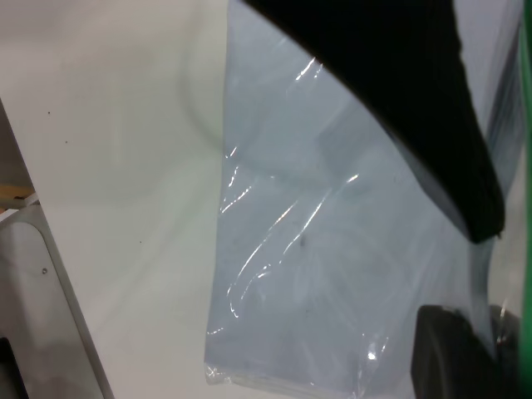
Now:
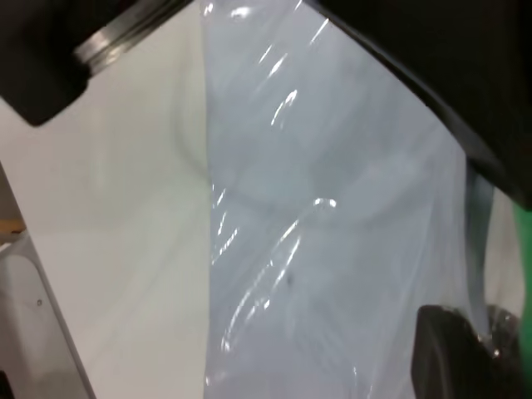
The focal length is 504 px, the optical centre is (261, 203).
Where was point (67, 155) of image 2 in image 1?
[82, 127]
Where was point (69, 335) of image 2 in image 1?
[79, 313]
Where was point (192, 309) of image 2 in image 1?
[208, 295]
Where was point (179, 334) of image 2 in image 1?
[193, 319]
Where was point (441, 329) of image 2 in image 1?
on the gripper
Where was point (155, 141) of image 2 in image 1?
[175, 117]
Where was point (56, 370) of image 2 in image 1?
[60, 340]
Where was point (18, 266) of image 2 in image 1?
[24, 234]
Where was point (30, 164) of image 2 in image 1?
[43, 133]
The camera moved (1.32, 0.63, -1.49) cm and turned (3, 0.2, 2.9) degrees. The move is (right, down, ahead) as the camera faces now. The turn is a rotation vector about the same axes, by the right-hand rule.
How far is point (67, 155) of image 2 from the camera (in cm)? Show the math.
In image 1: (82, 127)
Lens distortion: small
Without the rotation = (82, 127) rotated by (-3, -0.2, -2.9) degrees = (78, 163)
Parallax in x = 78 - 67 = 11 px
Pixels from centre = 78 - 261 = -183 px
Depth = (focal length × move right - pixels from centre × move ahead) / parallax = (504 × 1.32 - (-183) × (-1.49)) / 11 = (665.28 - 272.67) / 11 = 392.61 / 11 = 35.7 cm
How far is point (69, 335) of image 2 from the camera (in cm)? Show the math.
In image 1: (79, 313)
Lens distortion: small
Without the rotation = (79, 313) rotated by (-3, -0.2, -2.9) degrees = (81, 350)
Parallax in y = 350 - 335 = 15 px
Pixels from centre = 350 - 203 = 147 px
Depth = (focal length × move down - pixels from centre × move ahead) / parallax = (504 × 0.63 - 147 × (-1.49)) / 15 = (317.52 - (-219.03)) / 15 = 536.55 / 15 = 35.8 cm
